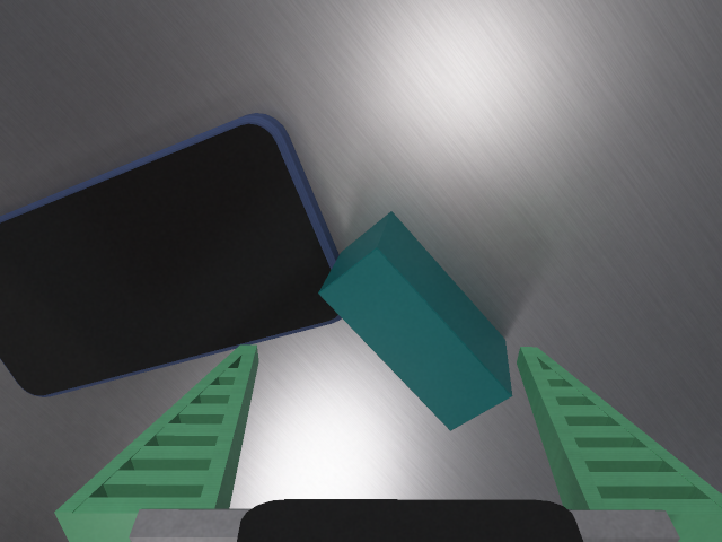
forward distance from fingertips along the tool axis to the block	7 mm.
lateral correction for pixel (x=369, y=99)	Left by 4 mm.
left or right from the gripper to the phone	Left.
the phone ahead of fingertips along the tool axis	44 mm.
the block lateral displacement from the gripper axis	Right by 9 mm.
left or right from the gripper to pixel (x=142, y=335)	Left.
